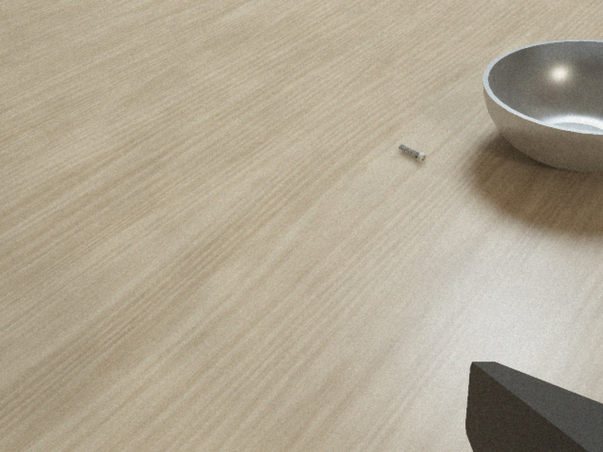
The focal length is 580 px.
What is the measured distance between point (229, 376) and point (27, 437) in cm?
9.3

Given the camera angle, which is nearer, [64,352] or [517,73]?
[64,352]

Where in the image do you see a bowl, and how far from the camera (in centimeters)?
(580,102), 40.9 centimeters

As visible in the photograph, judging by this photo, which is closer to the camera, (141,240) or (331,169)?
(141,240)

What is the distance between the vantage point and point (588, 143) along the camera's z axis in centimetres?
32.0

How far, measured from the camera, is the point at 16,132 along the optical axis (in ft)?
1.543

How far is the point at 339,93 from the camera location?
47.2cm

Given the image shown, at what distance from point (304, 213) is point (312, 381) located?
0.122m

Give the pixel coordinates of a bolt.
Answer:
(413, 153)

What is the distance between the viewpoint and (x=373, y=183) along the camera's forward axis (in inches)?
14.76

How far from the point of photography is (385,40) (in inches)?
21.45

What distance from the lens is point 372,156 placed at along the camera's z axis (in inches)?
15.67

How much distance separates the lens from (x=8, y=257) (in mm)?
347

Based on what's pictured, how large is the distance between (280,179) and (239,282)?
0.316 ft

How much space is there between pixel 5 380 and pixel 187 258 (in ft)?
0.371

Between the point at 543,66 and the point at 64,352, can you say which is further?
the point at 543,66

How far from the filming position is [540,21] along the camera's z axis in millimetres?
545

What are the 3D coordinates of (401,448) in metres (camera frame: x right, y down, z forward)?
(0.040, 0.090, 0.236)

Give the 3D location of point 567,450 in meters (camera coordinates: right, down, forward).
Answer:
(0.038, 0.032, 0.086)
